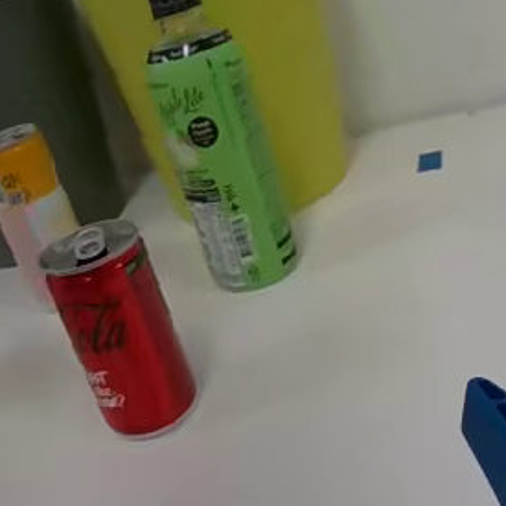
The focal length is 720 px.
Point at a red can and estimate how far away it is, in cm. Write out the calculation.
Pixel: (124, 328)
Opposite edges: (81, 228), (157, 433)
Size in pixels = sqrt((157 - 81)**2 + (433 - 228)**2) = 219 px
Actual size ~ 11.3 cm
Depth = focal length * actual size / size in pixels = 720 * 11.3 / 219 = 37.2 cm
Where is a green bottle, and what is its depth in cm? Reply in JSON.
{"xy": [218, 144], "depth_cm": 44.5}
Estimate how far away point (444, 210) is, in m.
0.51
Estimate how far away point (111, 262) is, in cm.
33.8
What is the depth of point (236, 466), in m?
0.34
